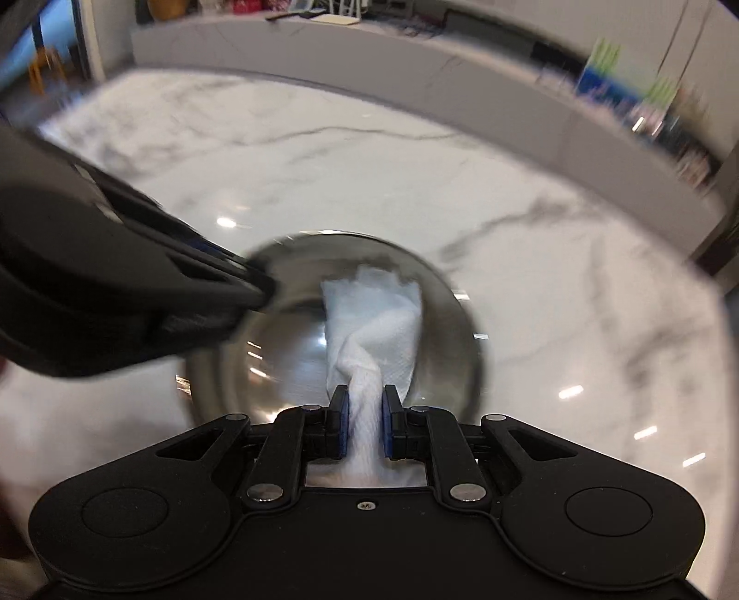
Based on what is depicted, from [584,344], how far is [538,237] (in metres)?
0.116

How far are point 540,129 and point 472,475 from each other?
1.361 metres

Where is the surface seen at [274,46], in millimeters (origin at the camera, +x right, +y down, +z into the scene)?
(-431, -1218, 1202)

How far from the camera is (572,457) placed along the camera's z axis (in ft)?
0.208

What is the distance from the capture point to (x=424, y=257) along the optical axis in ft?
0.883

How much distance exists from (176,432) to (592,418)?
0.935 ft

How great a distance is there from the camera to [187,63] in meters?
1.417

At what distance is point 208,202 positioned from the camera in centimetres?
27.6

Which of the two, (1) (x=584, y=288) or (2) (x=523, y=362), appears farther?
(1) (x=584, y=288)

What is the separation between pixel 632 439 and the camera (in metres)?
0.203

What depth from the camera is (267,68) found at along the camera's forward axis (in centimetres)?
131.1

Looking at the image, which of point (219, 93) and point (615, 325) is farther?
point (219, 93)

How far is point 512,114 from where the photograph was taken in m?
1.055

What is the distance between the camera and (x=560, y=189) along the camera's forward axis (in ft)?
1.190

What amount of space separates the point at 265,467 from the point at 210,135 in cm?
39.7

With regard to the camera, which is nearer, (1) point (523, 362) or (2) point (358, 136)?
(1) point (523, 362)

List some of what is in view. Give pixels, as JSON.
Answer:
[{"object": "bunched white paper towel", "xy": [374, 319]}, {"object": "bowl", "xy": [277, 351]}]

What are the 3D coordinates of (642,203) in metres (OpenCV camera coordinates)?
(1.090, -0.429, 1.000)
